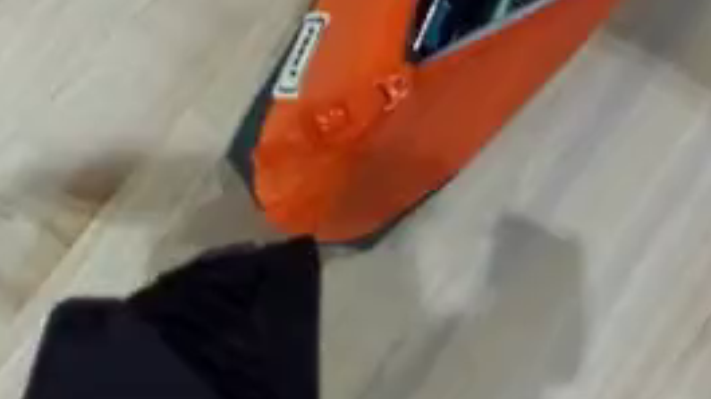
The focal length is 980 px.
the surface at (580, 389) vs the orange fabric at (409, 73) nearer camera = The orange fabric at (409, 73)
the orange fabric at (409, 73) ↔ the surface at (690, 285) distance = 19.6 cm
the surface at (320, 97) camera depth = 36.0 cm
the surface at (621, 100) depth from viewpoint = 45.7 cm
